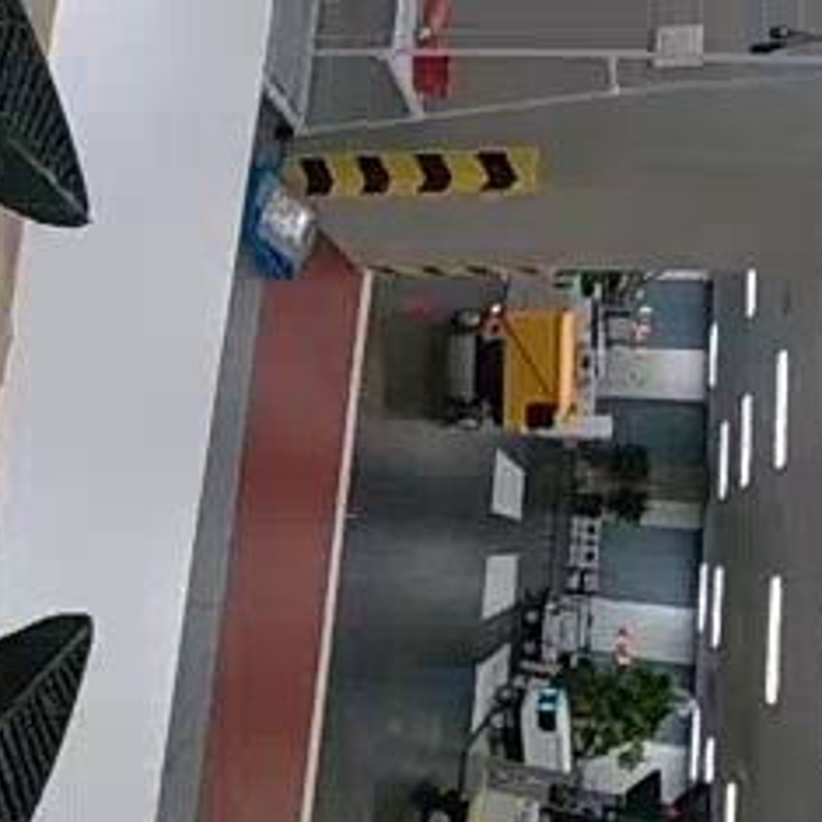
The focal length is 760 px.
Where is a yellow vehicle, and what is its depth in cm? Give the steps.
Location: (512, 348)
Edge pixels: (512, 313), (512, 428)
Span in pixels = 428 - 313 = 115 px
Physical span ≈ 71.3 cm
Depth = focal length × physical span / span in pixels = 760 × 71.3 / 115 = 471.2 cm
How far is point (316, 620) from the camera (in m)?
3.001
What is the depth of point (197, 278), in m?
0.513
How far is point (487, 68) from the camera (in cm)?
219.7
